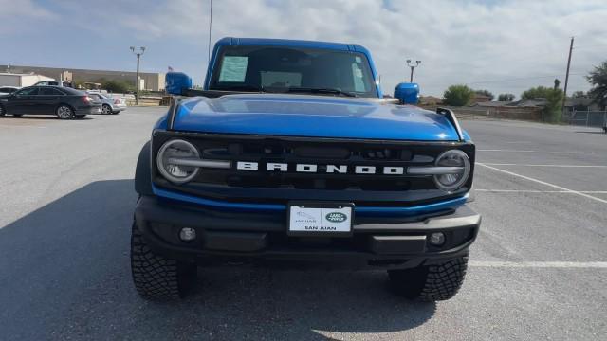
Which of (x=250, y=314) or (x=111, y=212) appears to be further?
(x=111, y=212)

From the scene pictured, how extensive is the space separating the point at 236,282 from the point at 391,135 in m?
1.65

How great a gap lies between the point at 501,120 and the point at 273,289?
53.9m

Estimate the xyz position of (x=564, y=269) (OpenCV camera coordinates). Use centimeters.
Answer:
(223, 84, 405)

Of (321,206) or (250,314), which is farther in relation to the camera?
(250,314)

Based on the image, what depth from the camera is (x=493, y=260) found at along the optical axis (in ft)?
13.8

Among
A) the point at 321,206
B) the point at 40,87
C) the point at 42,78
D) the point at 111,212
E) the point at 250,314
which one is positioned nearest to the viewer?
the point at 321,206

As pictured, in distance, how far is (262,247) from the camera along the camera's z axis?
2.38 meters

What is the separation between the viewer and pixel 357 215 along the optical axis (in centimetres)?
250

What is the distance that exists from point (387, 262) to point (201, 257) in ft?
3.27

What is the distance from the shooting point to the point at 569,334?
286 cm

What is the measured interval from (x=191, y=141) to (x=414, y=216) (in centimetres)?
126

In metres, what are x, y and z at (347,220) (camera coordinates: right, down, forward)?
(0.22, 0.25, 2.42)

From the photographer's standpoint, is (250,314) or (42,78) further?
(42,78)

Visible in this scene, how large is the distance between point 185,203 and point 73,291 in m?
1.33

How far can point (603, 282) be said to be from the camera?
12.4 feet

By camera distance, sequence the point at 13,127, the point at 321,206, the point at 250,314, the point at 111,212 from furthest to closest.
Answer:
the point at 13,127
the point at 111,212
the point at 250,314
the point at 321,206

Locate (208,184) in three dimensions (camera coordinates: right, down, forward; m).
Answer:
(-0.50, 0.07, 2.49)

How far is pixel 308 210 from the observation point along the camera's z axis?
241 centimetres

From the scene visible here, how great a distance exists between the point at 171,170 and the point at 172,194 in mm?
131

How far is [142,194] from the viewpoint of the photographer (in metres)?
2.60

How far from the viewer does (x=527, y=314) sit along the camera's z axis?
3.14m

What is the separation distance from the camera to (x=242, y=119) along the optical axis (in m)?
2.55
